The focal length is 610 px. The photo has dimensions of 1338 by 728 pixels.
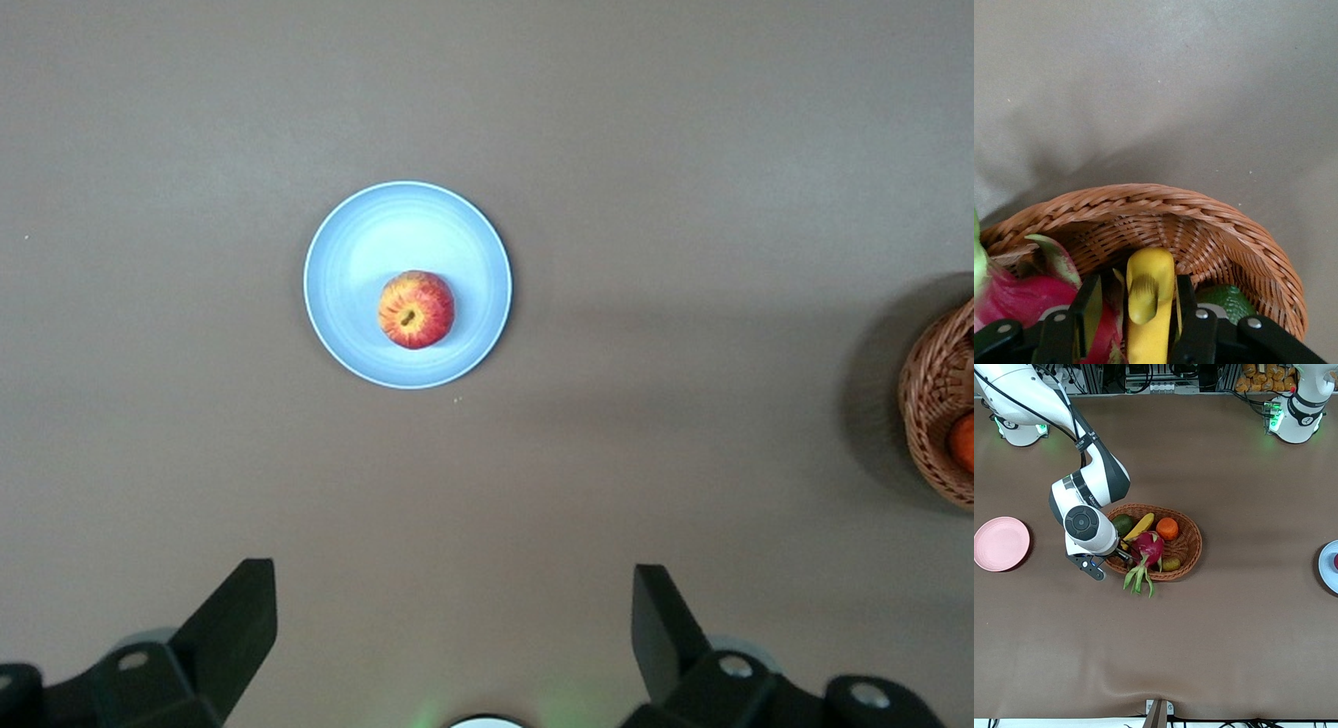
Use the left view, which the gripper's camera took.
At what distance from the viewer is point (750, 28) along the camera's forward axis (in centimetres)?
55.8

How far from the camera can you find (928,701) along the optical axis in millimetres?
696

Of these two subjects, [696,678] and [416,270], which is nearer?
[696,678]

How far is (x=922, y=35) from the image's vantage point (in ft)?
1.829

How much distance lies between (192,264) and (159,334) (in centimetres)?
8.2

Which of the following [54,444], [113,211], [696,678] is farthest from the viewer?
[54,444]

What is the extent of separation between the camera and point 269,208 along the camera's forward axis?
59.5 centimetres

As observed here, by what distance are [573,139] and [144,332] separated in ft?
1.548

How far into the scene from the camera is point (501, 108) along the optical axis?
57.4 centimetres

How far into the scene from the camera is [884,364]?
619mm

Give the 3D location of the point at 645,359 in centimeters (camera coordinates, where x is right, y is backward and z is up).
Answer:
(16.3, -62.1, 0.6)

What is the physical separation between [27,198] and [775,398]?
77.6 centimetres

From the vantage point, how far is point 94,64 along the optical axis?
57.0cm

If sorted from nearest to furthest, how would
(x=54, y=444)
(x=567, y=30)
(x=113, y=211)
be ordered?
(x=567, y=30)
(x=113, y=211)
(x=54, y=444)

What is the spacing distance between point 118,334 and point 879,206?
774 millimetres

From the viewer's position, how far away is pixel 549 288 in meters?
0.608

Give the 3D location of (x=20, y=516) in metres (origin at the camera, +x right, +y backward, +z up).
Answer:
(-0.510, -0.663, -0.167)

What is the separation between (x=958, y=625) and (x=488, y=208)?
0.705m

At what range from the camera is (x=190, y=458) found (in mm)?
648

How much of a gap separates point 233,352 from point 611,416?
0.397m

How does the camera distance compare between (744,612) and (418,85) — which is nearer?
(418,85)

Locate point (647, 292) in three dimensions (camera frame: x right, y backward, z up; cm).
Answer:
(16.1, -60.7, 7.3)

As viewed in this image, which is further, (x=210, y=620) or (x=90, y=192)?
(x=90, y=192)
